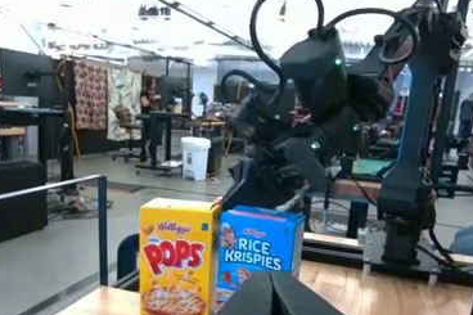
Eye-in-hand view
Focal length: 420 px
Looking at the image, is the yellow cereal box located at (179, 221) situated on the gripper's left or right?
left
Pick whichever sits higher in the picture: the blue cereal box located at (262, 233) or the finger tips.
the blue cereal box located at (262, 233)
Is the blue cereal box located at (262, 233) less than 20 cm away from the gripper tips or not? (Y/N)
N
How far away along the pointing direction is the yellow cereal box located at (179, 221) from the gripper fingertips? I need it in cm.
27.1 cm
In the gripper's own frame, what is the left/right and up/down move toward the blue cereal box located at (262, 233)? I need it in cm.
right 1.4 cm, down 8.7 cm
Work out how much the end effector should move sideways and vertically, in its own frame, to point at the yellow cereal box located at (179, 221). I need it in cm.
left 6.4 cm, down 8.1 cm
